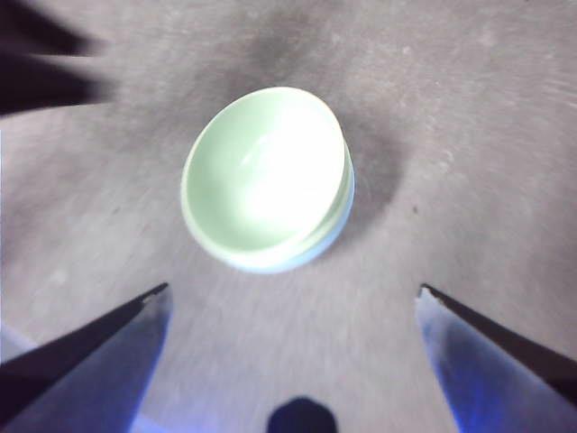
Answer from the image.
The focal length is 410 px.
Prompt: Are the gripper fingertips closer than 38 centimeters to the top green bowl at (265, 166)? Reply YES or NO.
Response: YES

